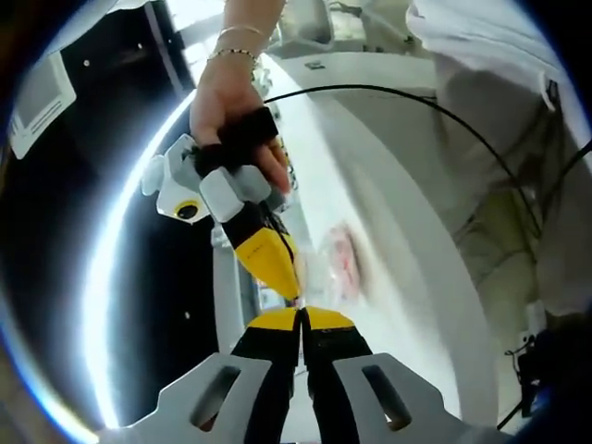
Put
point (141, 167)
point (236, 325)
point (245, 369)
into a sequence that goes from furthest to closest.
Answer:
point (236, 325) > point (141, 167) > point (245, 369)

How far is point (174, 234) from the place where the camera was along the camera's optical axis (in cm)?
261.8

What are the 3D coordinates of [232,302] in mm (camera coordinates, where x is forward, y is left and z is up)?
(2870, 1083, -1324)

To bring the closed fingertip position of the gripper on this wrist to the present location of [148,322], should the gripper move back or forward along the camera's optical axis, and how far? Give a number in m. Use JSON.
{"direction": "forward", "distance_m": 1.462}

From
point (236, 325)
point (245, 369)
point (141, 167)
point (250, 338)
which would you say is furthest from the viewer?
point (236, 325)

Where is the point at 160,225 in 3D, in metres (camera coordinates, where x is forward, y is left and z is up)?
(2.379, 2.051, -0.057)

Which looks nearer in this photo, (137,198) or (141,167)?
(141,167)

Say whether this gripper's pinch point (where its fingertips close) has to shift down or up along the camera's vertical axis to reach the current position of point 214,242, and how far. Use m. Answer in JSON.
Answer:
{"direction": "down", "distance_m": 0.292}

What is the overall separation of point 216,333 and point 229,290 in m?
0.782

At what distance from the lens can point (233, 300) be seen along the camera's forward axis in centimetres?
289.1

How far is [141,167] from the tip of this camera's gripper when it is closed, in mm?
2194

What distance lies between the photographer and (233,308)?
2.820 m

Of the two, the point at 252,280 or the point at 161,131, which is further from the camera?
the point at 252,280

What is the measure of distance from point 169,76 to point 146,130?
1889 millimetres

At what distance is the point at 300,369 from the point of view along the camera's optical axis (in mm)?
2180

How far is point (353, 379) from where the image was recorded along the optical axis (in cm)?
4.5

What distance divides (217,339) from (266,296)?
4.443 feet

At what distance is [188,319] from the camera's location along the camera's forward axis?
2220 millimetres

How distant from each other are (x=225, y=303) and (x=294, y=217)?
2.172 meters

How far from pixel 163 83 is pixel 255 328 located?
4783mm

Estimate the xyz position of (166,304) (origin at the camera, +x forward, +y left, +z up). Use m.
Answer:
(1.974, 1.753, -1.097)

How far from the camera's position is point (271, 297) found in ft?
7.450

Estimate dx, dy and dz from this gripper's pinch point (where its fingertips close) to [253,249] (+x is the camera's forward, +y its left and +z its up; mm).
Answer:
(9, 29, 31)

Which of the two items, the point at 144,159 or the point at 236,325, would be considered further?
the point at 236,325

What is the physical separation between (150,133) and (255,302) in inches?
127.42

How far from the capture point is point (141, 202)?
2.109 metres

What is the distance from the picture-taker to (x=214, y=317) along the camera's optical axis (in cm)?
273.4
